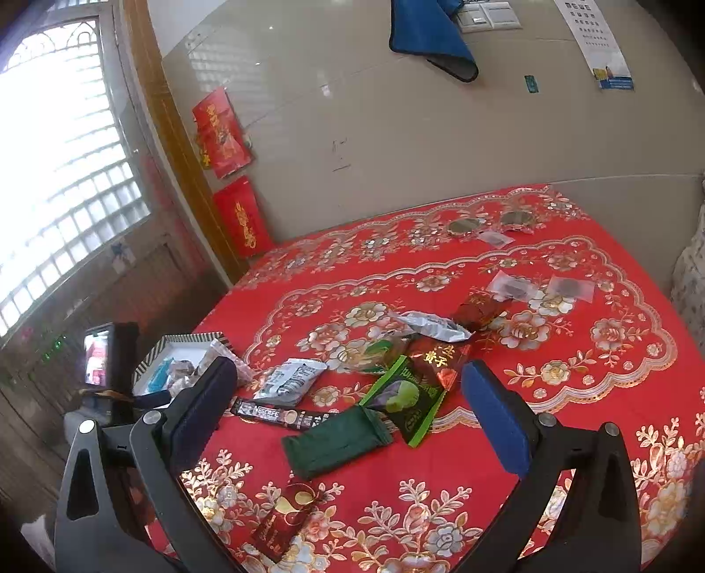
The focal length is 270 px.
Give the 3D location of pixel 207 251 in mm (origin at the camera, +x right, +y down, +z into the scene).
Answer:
(-487, -126, 838)

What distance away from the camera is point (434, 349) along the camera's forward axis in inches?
9.50

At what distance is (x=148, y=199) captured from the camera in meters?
0.637

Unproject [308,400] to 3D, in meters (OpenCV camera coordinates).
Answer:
(-0.045, 0.125, 0.280)

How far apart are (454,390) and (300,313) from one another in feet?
0.928

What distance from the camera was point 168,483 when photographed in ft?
0.131

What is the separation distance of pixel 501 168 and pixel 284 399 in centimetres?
68.4

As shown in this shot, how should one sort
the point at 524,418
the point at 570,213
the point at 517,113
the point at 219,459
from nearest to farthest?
the point at 524,418 < the point at 219,459 < the point at 570,213 < the point at 517,113

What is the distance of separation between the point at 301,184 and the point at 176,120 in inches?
21.34

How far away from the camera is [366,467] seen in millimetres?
193

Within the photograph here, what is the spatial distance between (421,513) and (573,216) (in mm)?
525

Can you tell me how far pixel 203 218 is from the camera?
80.1cm

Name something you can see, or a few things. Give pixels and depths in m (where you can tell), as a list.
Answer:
- dark green pouch (337, 441): 0.216 m
- bright green packet (403, 399): 0.203 m
- white packet (291, 381): 0.286 m
- dark red wrapped snack (483, 311): 0.243 m
- tray (154, 357): 0.457 m
- small dark red sachet (282, 522)

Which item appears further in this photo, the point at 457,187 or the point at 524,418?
the point at 457,187

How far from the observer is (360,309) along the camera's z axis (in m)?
0.392

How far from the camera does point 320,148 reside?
2.167ft

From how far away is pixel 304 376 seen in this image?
11.43 inches

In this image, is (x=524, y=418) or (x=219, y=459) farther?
(x=219, y=459)
